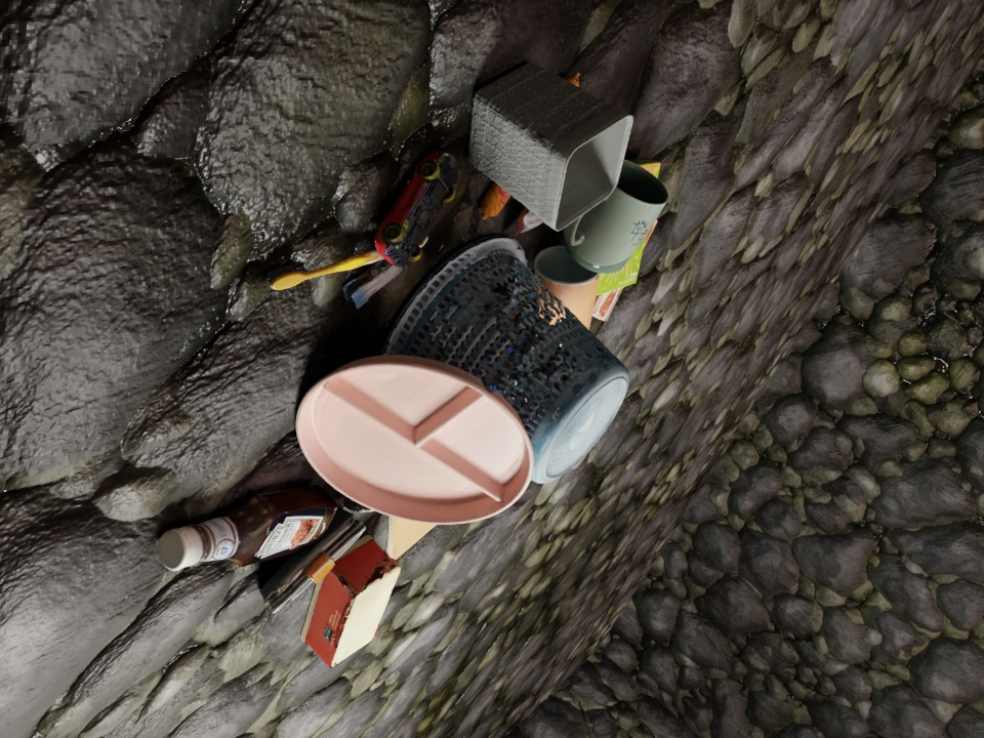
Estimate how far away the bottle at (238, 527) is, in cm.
90.9
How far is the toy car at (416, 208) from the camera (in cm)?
80.4
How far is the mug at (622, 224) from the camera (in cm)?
102.5
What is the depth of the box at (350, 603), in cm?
120.0
